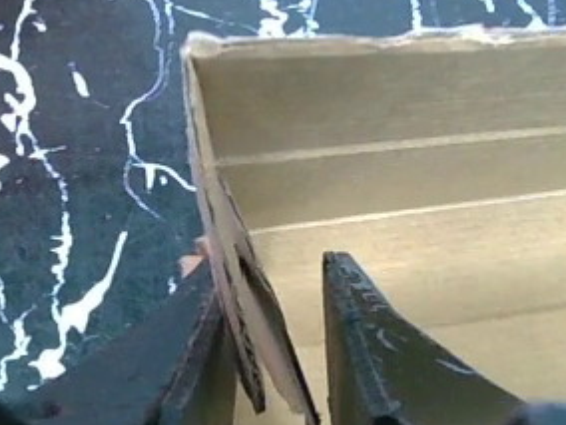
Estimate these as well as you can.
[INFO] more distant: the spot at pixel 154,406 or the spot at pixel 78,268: the spot at pixel 78,268
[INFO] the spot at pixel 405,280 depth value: 22.2 centimetres
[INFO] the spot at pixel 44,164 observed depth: 25.9 centimetres
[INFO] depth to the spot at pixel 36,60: 27.0 centimetres
